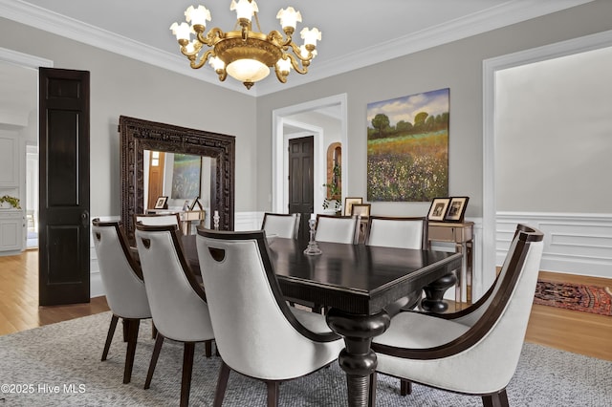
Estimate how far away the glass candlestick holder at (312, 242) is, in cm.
220.7
